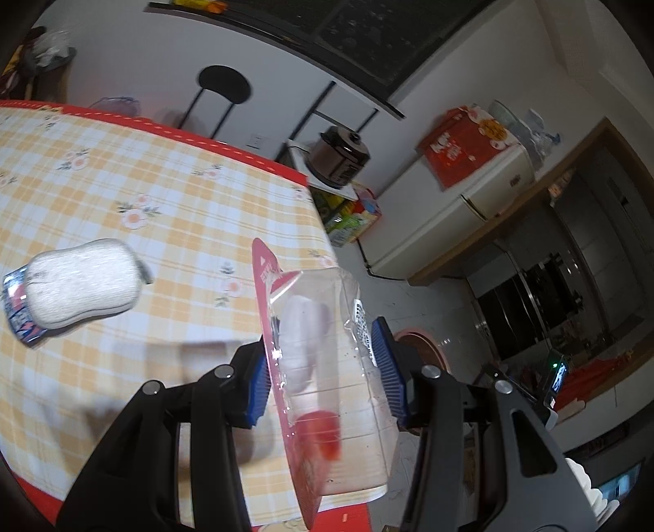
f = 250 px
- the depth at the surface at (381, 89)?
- 1.28 metres
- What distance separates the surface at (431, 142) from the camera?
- 1.45 metres
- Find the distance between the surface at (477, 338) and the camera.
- 2.48 metres
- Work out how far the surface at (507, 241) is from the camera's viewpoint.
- 2.84 metres
